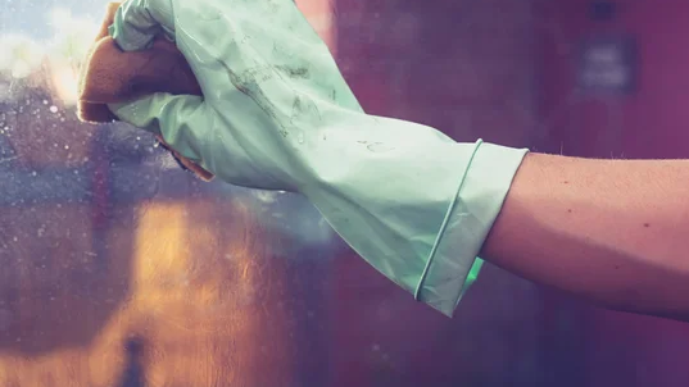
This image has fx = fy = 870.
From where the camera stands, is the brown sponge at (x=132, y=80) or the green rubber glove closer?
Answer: green rubber glove
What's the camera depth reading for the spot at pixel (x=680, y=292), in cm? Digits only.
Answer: 41.6
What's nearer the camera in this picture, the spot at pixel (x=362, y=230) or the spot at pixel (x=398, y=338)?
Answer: spot at pixel (x=362, y=230)
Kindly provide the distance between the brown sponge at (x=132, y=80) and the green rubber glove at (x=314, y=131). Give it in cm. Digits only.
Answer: 15.3
